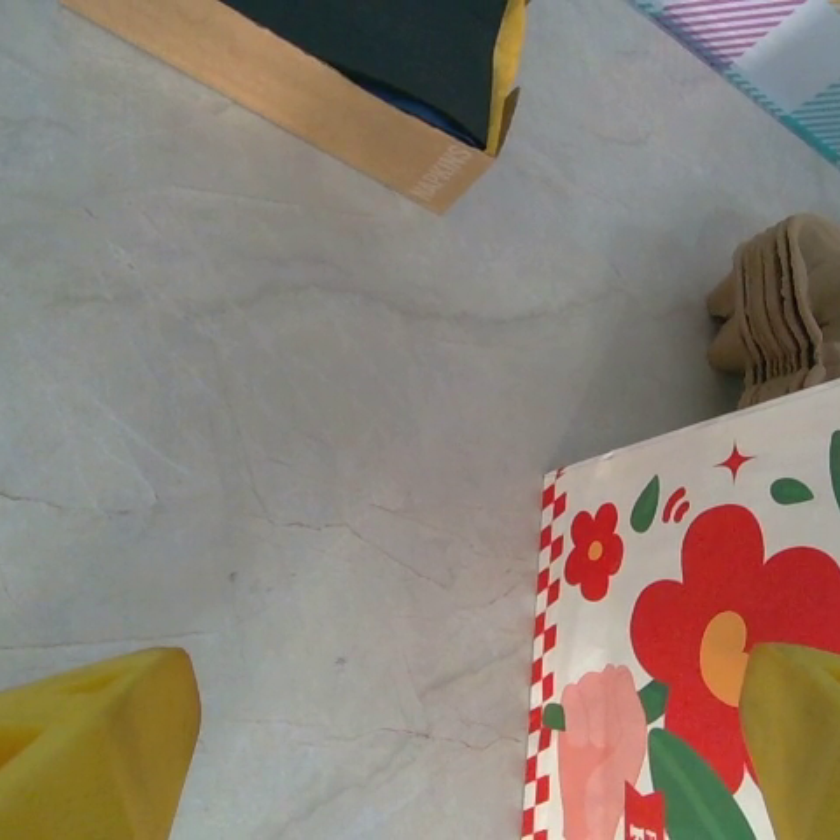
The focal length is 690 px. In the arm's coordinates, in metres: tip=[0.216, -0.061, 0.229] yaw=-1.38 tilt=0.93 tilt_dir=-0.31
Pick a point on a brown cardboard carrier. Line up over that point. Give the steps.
Brown cardboard carrier: pixel (198, 35)
Spot straight below the gripper: (167, 664)
Offset right in the image ≈ -0.027 m (measured parallel to the ground, though from here the point appears right of the landing spot)
Offset up in the image ≈ 0.267 m
Image right, in the arm's axes = (cos(yaw), sin(yaw)) = (cos(-1.38), sin(-1.38)) = (0.190, -0.982)
Image up, in the arm's axes = (-sin(yaw), cos(yaw)) = (0.982, 0.190)
Move = offset right × image right + offset up × image up = -0.027 × (0.190, -0.982) + 0.267 × (0.982, 0.190) = (0.257, 0.077) m
Target = tip + move = (0.216, -0.061) + (0.257, 0.077) = (0.473, 0.016) m
Distance to move = √(0.257² + 0.077²) = 0.268 m
Lined up before moving (within 0.02 m)? 0.268 ≥ 0.02, so no
